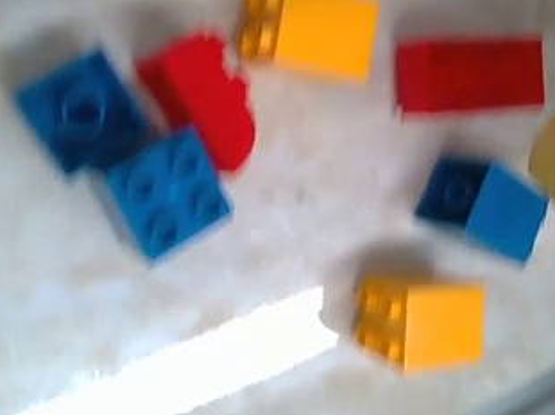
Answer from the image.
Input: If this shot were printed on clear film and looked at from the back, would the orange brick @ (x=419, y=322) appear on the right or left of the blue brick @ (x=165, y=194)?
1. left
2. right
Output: 1. left
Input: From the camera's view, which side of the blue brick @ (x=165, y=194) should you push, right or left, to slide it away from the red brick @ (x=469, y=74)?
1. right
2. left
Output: 1. right
